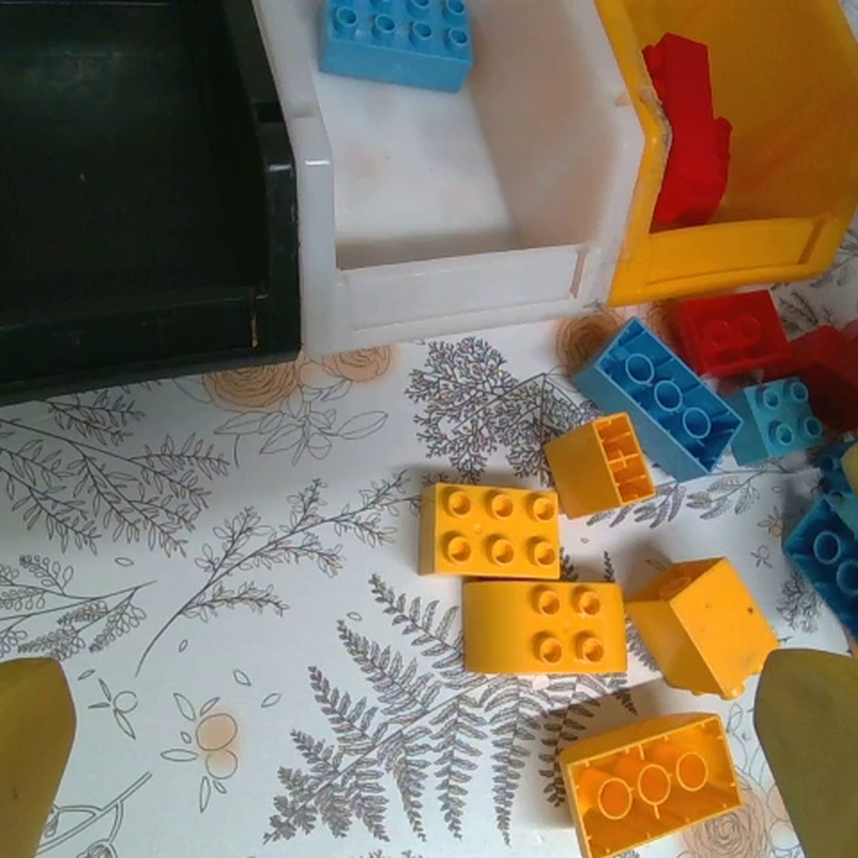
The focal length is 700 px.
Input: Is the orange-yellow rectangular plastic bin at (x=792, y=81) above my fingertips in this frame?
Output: Yes.
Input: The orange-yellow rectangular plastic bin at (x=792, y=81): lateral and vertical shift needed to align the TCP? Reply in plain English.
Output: For a straight-on approach to the orange-yellow rectangular plastic bin at (x=792, y=81), shift the end effector 165 millimetres to the right and 78 millimetres up.
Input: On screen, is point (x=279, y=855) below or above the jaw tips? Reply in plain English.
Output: In the picture, point (x=279, y=855) is below the jaw tips.
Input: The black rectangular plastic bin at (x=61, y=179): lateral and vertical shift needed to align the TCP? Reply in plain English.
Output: For a straight-on approach to the black rectangular plastic bin at (x=61, y=179), shift the end effector 128 millimetres to the left and 44 millimetres up.
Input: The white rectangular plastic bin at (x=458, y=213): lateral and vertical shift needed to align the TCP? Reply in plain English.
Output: For a straight-on approach to the white rectangular plastic bin at (x=458, y=213), shift the end effector 21 millimetres to the right and 25 millimetres up.
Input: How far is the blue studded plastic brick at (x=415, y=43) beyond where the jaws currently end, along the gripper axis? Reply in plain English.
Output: Along the tool axis, the blue studded plastic brick at (x=415, y=43) sits beyond the tool tip by 264 millimetres.
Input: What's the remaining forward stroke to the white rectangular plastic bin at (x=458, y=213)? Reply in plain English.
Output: The axial distance from the jaws to the white rectangular plastic bin at (x=458, y=213) is 238 millimetres.
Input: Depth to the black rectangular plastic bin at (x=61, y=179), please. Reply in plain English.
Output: From the viewpoint of this photo, the black rectangular plastic bin at (x=61, y=179) is 254 millimetres away.
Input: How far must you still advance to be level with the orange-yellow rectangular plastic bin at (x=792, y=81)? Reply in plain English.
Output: Depth-wise, along the approach, the orange-yellow rectangular plastic bin at (x=792, y=81) lies in front of the fingers by 264 millimetres.
